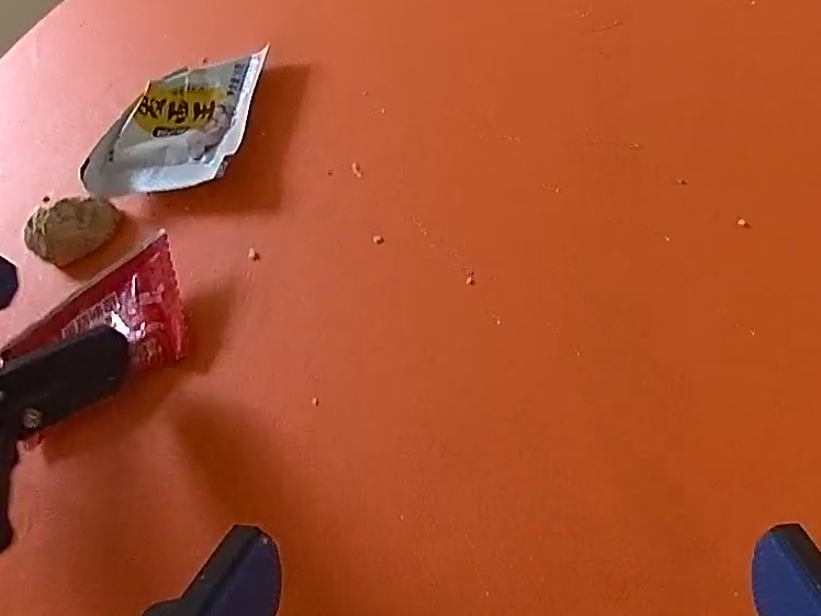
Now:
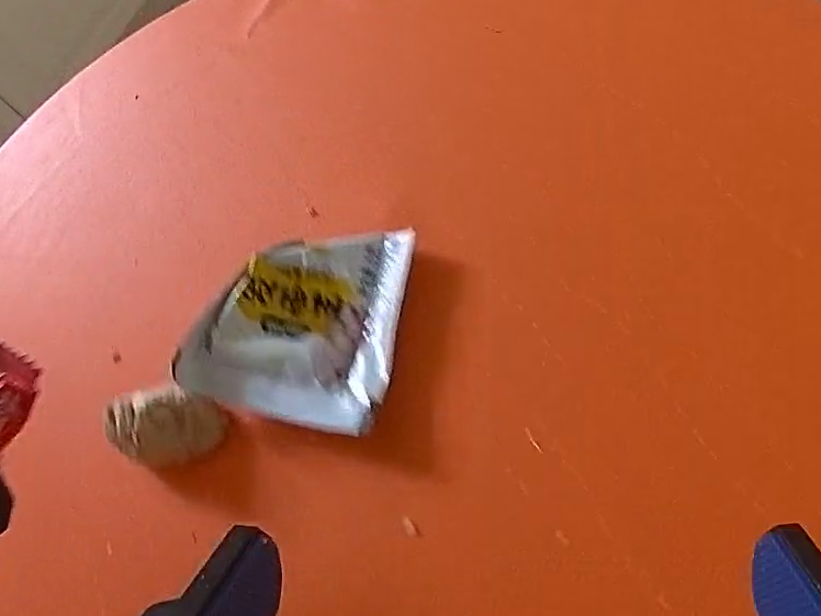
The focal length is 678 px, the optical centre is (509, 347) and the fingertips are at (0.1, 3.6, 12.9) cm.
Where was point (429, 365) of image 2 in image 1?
[273, 128]
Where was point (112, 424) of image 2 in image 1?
[29, 228]
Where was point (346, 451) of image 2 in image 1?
[206, 211]
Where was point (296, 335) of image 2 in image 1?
[178, 133]
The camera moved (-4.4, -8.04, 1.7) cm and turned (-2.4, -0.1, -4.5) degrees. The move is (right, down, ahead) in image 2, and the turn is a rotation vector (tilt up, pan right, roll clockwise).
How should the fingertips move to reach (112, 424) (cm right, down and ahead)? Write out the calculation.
Same point in image 1: (29, 228)
Lens distortion: too large to triangulate
Depth ≈ 16.2 cm
Right of the camera ≈ -10.9 cm
Down from the camera ≈ 2.1 cm
From the fingertips = (right, down, depth) − fingertips = (-10.9, 2.1, 16.2) − (0.1, 3.6, 12.9) = (-11.0, -1.5, 3.3) cm
Between the fingers? no
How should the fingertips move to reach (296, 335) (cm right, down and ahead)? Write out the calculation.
Same point in image 1: (178, 133)
Lens distortion: too large to triangulate
Depth ≈ 16.8 cm
Right of the camera ≈ -5.5 cm
Down from the camera ≈ -0.3 cm
From the fingertips = (right, down, depth) − fingertips = (-5.5, -0.3, 16.8) − (0.1, 3.6, 12.9) = (-5.6, -3.9, 3.9) cm
Between the fingers? no
